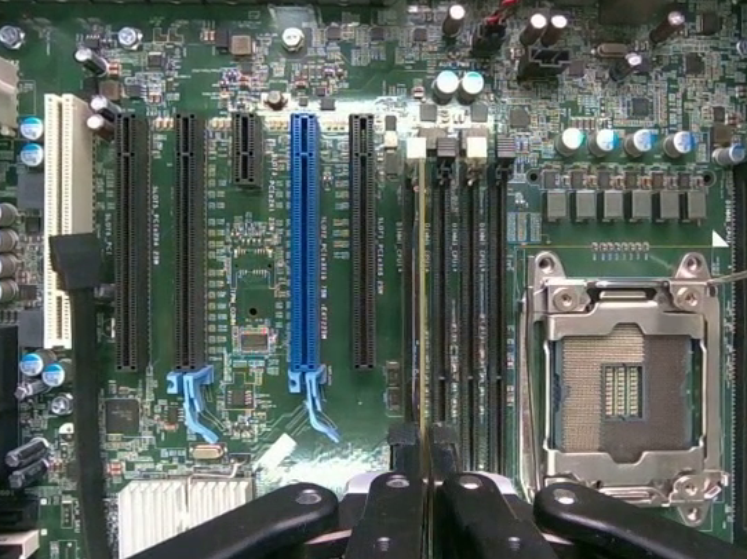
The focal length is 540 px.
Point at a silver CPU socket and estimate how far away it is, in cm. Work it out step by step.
Position in the image: (623, 422)
Edge pixels: (532, 391), (719, 385)
Span in the image = √((719 - 532)² + (391 - 385)²) = 187 px
Physical span ≈ 7.1 cm
Distance = focal length × physical span / span in the image = 540 × 7.1 / 187 = 20.5 cm
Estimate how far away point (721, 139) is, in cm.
20.3
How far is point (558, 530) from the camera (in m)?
0.09
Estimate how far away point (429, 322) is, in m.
0.20
